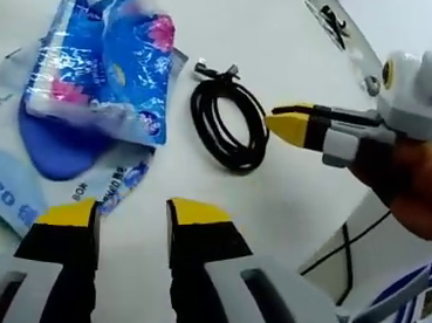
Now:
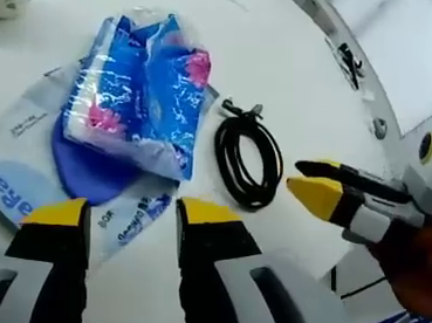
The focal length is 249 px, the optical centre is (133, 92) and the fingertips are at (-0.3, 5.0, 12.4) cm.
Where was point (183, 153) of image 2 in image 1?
[154, 119]
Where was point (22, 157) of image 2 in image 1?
out of view
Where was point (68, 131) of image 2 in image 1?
[30, 106]
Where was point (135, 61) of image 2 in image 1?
[95, 34]
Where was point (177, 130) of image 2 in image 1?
[145, 96]
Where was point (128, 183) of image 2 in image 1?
[100, 154]
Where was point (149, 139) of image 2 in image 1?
[108, 103]
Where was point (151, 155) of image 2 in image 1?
[114, 119]
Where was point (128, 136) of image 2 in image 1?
[87, 103]
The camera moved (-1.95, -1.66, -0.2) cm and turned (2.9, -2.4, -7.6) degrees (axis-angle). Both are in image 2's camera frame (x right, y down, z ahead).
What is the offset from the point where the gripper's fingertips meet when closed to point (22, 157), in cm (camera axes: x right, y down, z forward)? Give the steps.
Match in image 1: out of view, so can't triangulate
Depth by eye ~ 14.4 cm
Right of the camera ~ -7.1 cm
Down from the camera ~ 4.2 cm
Offset = (right, down, depth) - fingertips = (-7.1, 4.2, 14.4) - (-0.3, 5.0, 12.4) = (-6.8, -0.8, 2.0) cm
Between the fingers? no
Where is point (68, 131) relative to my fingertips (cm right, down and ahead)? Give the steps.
Match in image 1: (30, 106)
Lens distortion: too large to triangulate
Depth by eye ~ 15.7 cm
Right of the camera ~ -4.2 cm
Down from the camera ~ 2.6 cm
Offset = (right, down, depth) - fingertips = (-4.2, 2.6, 15.7) - (-0.3, 5.0, 12.4) = (-3.9, -2.4, 3.3) cm
Between the fingers? no
